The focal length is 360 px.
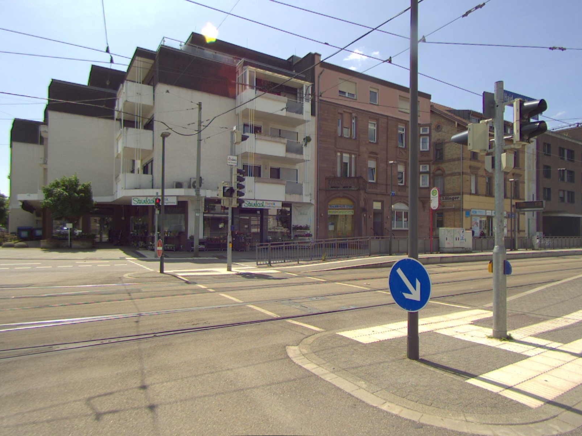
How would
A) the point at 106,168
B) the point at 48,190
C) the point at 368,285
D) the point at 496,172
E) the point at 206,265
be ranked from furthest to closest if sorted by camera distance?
the point at 106,168 > the point at 48,190 > the point at 206,265 > the point at 368,285 > the point at 496,172

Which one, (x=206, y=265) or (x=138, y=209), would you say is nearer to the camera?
(x=206, y=265)

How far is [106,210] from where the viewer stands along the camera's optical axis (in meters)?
29.1

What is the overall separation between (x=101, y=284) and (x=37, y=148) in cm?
3773

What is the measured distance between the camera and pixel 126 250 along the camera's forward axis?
2011cm

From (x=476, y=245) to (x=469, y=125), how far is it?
20.8 m

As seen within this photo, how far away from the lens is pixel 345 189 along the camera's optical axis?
94.9 feet

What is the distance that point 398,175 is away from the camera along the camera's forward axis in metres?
38.7

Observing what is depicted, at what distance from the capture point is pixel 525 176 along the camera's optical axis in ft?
158

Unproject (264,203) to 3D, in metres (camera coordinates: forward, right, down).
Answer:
(24.03, -1.82, -0.94)

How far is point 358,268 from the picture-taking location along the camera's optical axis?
534 inches

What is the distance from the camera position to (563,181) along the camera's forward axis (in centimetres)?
5340

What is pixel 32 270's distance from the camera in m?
11.3

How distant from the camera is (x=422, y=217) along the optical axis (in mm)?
35927

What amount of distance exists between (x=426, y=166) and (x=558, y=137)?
30.9 metres

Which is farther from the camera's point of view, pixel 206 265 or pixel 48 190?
pixel 48 190

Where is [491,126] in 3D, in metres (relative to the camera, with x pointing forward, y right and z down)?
(5.13, 2.79, -1.22)

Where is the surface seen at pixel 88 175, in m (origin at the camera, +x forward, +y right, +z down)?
(28.37, -16.42, -3.34)

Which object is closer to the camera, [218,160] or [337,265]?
[337,265]

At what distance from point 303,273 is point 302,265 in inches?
78.6

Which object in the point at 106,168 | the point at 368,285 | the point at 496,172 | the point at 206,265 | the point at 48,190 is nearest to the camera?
the point at 496,172

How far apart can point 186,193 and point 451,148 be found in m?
30.9

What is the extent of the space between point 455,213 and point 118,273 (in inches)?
1476
